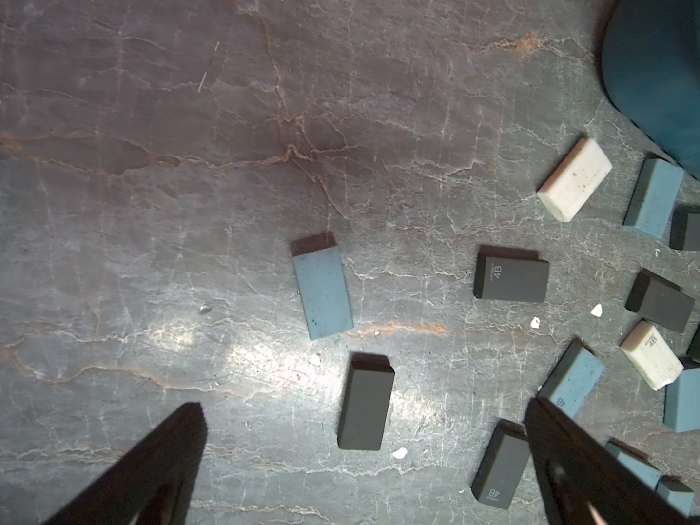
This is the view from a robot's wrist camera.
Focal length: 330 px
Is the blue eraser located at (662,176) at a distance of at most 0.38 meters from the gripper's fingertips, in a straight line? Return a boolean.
true
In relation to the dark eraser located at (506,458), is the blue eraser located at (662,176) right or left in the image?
right
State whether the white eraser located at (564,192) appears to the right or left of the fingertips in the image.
right
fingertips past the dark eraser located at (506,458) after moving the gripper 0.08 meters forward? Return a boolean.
true
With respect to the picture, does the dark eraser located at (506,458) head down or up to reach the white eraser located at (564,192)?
up
